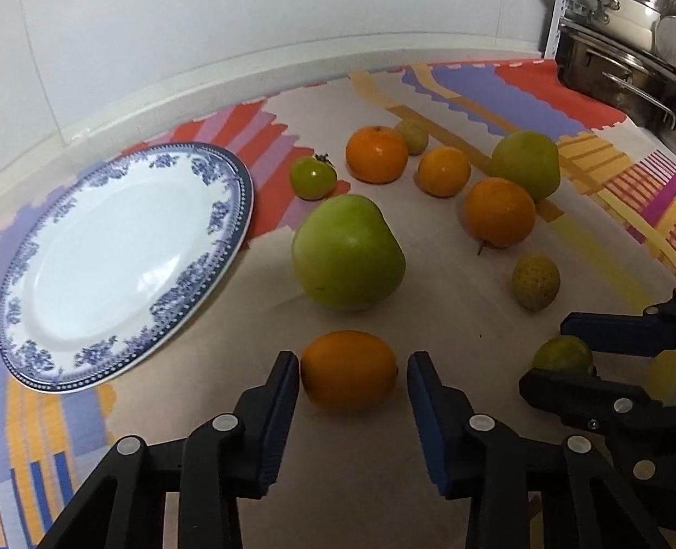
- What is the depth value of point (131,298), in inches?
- Depth: 6.3 inches.
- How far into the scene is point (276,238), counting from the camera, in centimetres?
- 18.8 centimetres or so.
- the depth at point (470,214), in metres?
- Looks like 0.167 metres.
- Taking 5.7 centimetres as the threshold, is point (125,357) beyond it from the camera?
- Yes
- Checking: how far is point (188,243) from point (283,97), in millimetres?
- approx 204 millimetres
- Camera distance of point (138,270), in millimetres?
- Roughly 173 millimetres.
